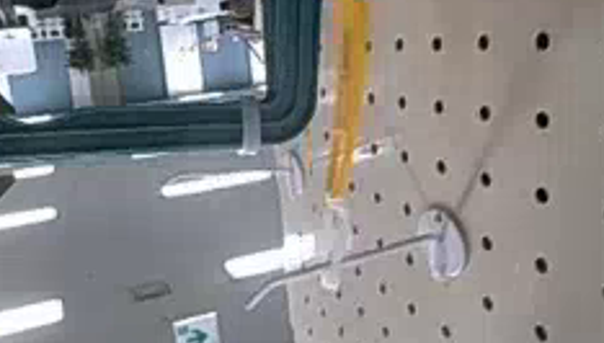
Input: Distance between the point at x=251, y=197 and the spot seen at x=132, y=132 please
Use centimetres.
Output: 404.3 cm
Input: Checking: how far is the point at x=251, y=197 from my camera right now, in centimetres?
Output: 413.8 cm
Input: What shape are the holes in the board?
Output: Round
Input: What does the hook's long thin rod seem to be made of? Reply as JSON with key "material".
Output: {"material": "metal"}
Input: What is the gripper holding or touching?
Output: No gripper is visible, and nothing can be seen being held.
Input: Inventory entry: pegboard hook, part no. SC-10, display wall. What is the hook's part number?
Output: SC-10
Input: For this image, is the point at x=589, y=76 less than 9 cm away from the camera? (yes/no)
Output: No
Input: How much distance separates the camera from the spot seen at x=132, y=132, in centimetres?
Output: 11.5 cm
